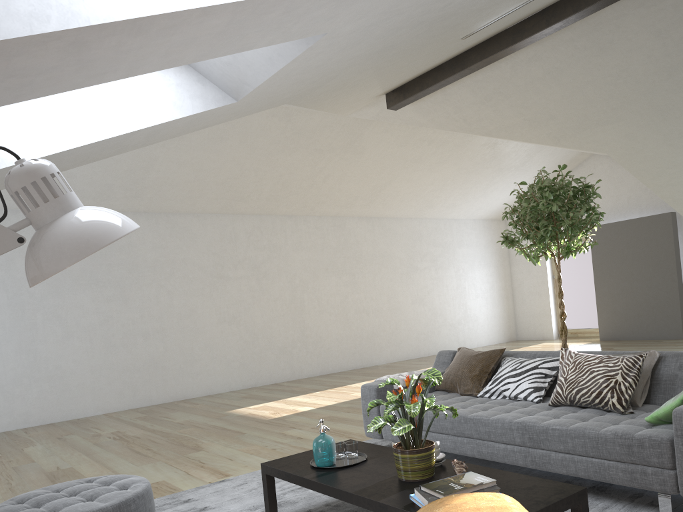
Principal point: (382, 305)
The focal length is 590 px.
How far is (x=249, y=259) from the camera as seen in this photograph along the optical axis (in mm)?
9517

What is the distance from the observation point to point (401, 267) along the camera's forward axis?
11.5 m

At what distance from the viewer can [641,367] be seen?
10.7 ft

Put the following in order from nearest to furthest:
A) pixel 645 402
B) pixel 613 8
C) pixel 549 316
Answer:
pixel 645 402 → pixel 613 8 → pixel 549 316

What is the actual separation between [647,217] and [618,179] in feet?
3.71

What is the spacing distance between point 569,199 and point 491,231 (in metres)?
8.90

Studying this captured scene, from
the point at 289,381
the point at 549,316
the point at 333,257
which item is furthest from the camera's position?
the point at 549,316

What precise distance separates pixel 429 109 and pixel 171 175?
353cm

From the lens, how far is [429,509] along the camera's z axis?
4.67 feet

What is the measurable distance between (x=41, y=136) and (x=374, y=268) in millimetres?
8207

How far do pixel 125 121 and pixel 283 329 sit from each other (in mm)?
6673

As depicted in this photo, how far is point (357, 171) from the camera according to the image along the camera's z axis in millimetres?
9412

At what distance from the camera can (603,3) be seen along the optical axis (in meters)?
5.00

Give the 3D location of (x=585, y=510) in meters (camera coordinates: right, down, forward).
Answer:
(0.79, 0.80, 2.31)

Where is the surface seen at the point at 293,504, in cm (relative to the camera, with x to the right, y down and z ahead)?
(-52, 116, 345)

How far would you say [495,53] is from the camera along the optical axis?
19.2 feet

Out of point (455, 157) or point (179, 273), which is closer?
point (179, 273)

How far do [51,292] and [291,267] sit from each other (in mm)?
3618

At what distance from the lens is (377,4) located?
2771 millimetres

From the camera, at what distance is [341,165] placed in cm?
907

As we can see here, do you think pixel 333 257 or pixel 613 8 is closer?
pixel 613 8

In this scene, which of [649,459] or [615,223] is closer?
[649,459]

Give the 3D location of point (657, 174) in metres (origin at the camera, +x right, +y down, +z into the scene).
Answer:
(3.65, -1.73, 7.83)
